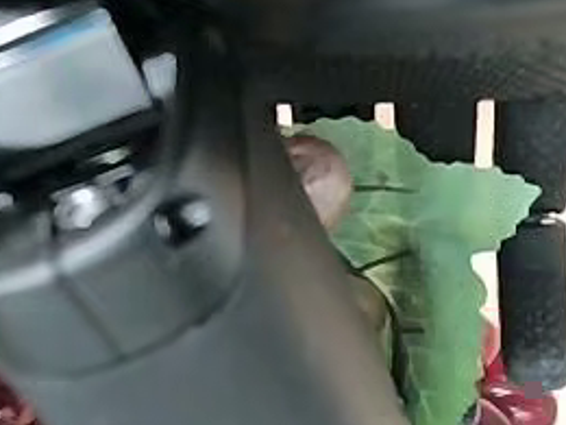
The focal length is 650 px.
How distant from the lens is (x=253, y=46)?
2.54 inches

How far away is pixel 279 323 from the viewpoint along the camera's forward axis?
0.059 meters

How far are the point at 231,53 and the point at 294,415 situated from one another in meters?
0.035

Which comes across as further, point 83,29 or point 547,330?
point 547,330

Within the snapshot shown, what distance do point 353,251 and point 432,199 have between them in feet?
0.052

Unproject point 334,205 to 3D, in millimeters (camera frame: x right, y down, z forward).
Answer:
(8, -1, 105)

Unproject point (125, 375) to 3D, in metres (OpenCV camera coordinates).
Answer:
(-0.013, 0.014, 0.056)

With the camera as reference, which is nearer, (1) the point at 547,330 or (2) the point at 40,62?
(2) the point at 40,62

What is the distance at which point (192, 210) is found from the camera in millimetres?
53

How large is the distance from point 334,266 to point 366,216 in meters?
0.041

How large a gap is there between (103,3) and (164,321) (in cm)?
2.6

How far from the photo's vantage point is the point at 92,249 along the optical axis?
0.052 m

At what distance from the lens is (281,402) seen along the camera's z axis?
0.202 ft

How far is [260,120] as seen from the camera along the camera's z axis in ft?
0.209

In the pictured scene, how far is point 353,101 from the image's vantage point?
79mm

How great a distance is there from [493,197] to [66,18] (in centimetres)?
7.3

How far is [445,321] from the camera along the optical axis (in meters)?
0.106

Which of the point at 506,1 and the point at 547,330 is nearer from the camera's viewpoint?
the point at 506,1

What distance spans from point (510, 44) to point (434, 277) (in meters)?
0.052

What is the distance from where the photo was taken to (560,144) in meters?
0.128

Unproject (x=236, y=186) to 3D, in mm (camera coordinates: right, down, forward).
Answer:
(-4, -2, 57)
